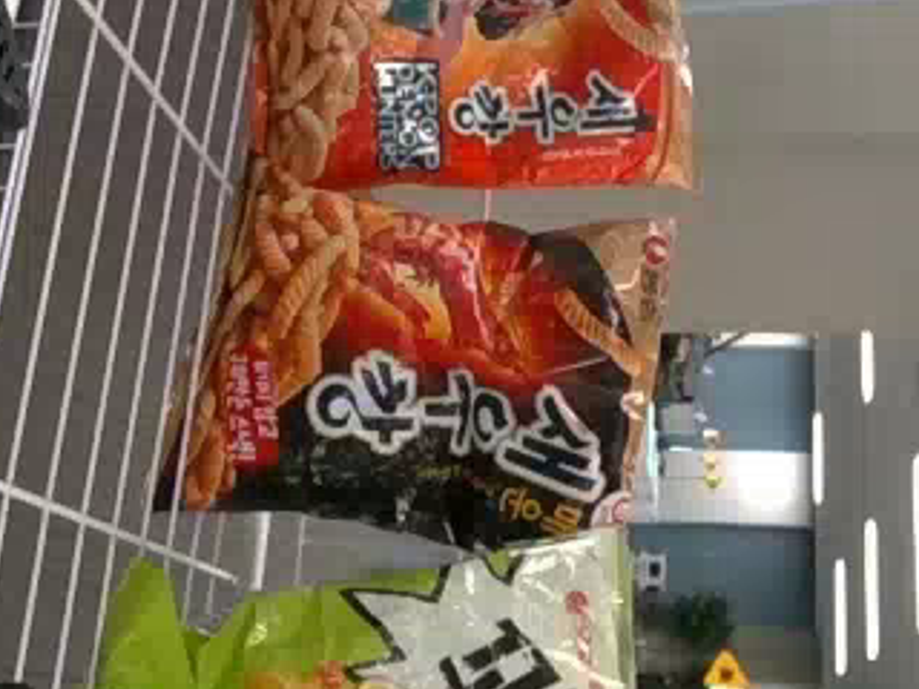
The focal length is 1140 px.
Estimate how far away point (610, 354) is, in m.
0.475
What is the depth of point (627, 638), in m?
0.468
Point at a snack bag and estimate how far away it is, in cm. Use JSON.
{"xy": [472, 33], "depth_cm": 52.6}
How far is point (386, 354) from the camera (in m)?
0.465
